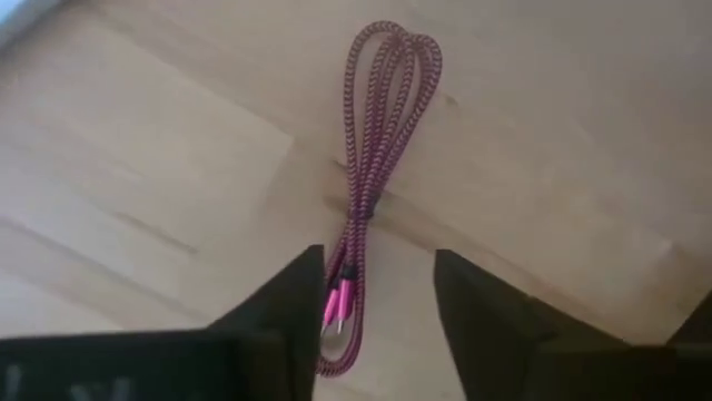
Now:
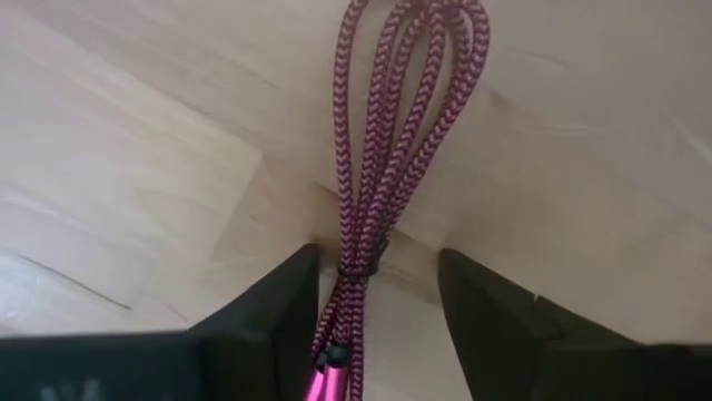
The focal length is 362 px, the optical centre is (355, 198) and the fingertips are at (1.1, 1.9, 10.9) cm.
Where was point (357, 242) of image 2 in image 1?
[360, 195]
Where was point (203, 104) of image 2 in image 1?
[247, 102]
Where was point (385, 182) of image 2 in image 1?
[378, 155]
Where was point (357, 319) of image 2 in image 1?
[361, 248]
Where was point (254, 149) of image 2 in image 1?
[287, 134]
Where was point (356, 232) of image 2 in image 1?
[359, 189]
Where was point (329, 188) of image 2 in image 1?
[340, 163]
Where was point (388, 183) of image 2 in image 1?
[380, 155]
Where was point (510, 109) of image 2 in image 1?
[457, 106]
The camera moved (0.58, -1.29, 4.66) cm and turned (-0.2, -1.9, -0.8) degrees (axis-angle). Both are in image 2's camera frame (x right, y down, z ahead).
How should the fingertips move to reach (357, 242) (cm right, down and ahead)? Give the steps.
Match in image 1: (360, 195)
Lens distortion: small
Corrected for the turn = (360, 195) rotated by (0.2, 1.9, 0.8) degrees = (372, 194)
Parallax in y = 194 − 242 = -48 px
Pixels from centre = 194 − 198 = -4 px
Depth = (focal length × move down − pixels from centre × move ahead) ÷ parallax = (362 × (-1.29) − (-4) × 4.66) ÷ (-48) = (-466.98 − (-18.64)) ÷ (-48) = -448.34 ÷ (-48) = 9.3 cm
Right of the camera = (x − centre x) × depth ÷ focal length = (357 − 355) × 9.3 ÷ 362 = 0.1 cm
Down from the camera = (y − centre y) × depth ÷ focal length = (242 − 198) × 9.3 ÷ 362 = 1.1 cm
From the fingertips = (right, down, depth) − fingertips = (0.1, 1.1, 9.3) − (1.1, 1.9, 10.9) = (-1.0, -0.8, -1.6) cm
Between the fingers? maybe
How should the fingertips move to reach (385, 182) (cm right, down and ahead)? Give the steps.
Match in image 1: (378, 155)
Lens distortion: small
Corrected for the turn = (378, 155) rotated by (0.2, 1.9, 0.8) degrees = (391, 154)
Parallax in y = 154 − 182 = -28 px
Pixels from centre = 154 − 198 = -44 px
Depth = (focal length × move down − pixels from centre × move ahead) ÷ parallax = (362 × (-1.29) − (-44) × 4.66) ÷ (-28) = (-466.98 − (-205.04)) ÷ (-28) = -261.94 ÷ (-28) = 9.4 cm
Right of the camera = (x − centre x) × depth ÷ focal length = (385 − 355) × 9.4 ÷ 362 = 0.8 cm
Down from the camera = (y − centre y) × depth ÷ focal length = (182 − 198) × 9.4 ÷ 362 = -0.4 cm
From the fingertips = (right, down, depth) − fingertips = (0.8, -0.4, 9.4) − (1.1, 1.9, 10.9) = (-0.3, -2.3, -1.5) cm
Between the fingers? no
